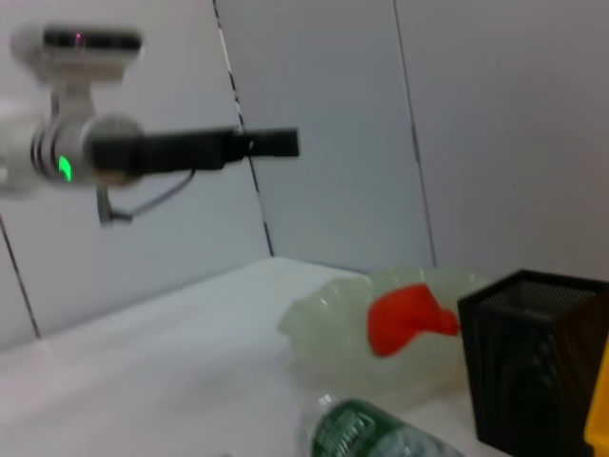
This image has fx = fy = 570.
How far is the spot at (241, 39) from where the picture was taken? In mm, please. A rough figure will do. About 935 millimeters.
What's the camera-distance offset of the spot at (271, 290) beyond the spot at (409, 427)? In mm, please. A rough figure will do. About 506 millimeters.
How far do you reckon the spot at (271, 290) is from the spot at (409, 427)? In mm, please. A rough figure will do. About 520 millimeters.
